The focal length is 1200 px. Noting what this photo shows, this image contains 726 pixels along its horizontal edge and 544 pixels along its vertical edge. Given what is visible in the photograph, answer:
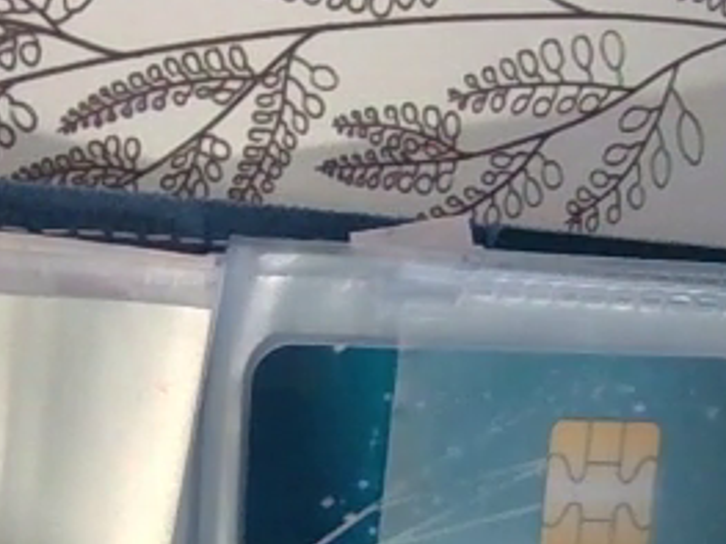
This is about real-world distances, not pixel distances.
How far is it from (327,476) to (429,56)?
36 millimetres

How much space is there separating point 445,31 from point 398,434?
0.112 feet

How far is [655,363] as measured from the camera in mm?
94

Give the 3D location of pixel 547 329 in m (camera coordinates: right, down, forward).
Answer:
(0.013, 0.005, 0.092)

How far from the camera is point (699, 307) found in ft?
0.310

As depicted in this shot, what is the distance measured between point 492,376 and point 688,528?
20 mm

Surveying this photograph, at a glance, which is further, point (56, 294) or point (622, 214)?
point (622, 214)

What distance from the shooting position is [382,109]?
10.0 centimetres

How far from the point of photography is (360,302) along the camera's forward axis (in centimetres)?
9.0

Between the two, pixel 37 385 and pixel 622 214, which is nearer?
pixel 37 385

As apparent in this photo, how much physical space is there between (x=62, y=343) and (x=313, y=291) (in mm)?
19

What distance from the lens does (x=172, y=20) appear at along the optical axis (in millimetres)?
92

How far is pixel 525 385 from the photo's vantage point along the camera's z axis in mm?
92

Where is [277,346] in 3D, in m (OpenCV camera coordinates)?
(-0.007, 0.006, 0.089)

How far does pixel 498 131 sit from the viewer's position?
106mm

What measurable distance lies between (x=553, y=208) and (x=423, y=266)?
22 millimetres

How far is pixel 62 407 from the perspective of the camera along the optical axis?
0.085m

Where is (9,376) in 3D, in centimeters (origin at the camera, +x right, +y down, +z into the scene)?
(-2.5, 0.7, 8.3)

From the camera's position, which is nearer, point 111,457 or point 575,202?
point 111,457

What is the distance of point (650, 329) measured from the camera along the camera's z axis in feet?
0.307

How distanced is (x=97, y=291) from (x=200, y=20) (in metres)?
0.022
